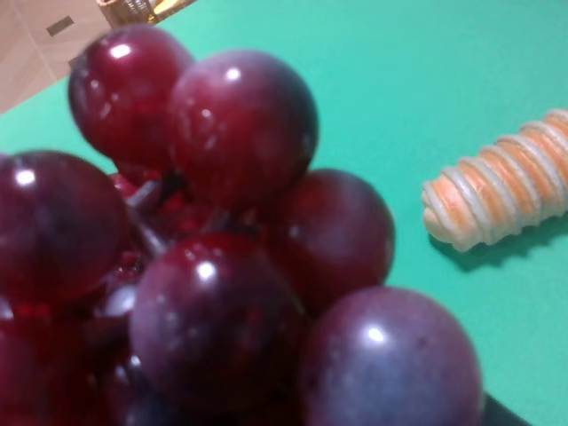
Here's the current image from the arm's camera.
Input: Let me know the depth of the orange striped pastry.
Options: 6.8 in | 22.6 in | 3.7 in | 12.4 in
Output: 12.4 in
